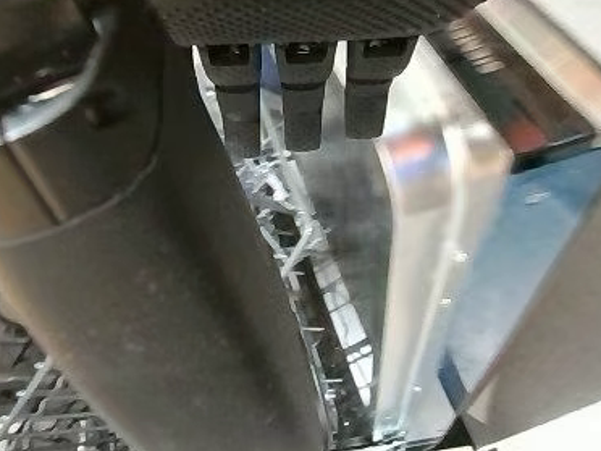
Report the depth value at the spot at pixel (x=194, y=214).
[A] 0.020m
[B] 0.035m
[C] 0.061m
[C] 0.061m
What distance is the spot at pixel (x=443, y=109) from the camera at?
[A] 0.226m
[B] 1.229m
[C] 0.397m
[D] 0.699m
[A] 0.226m
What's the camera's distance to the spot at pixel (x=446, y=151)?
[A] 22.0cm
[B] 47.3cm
[A] 22.0cm
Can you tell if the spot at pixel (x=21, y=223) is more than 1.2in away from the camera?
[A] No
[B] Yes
[B] Yes
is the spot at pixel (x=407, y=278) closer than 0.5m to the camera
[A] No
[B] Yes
[B] Yes
